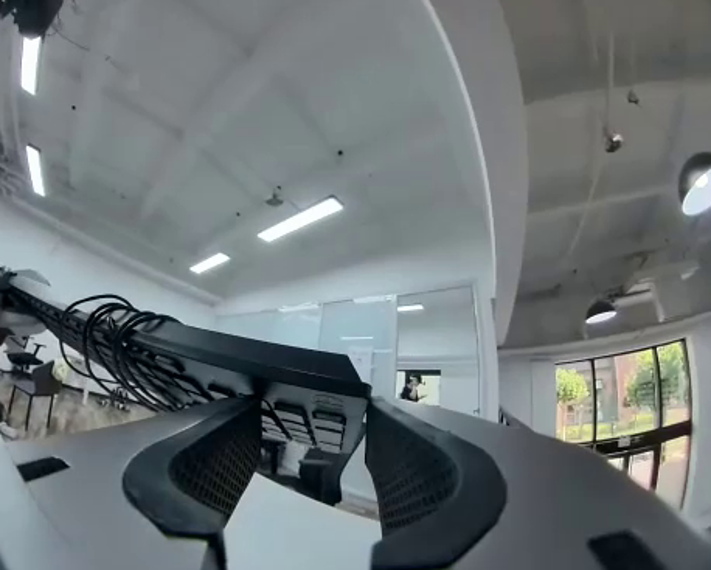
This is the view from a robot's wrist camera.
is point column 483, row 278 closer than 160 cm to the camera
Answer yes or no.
No
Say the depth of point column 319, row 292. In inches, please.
143.0 in
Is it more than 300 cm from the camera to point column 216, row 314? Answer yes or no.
Yes
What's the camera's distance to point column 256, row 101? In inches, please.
78.9 in
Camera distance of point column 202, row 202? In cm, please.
324.7 cm
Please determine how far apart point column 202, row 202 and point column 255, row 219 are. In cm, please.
95.8 cm
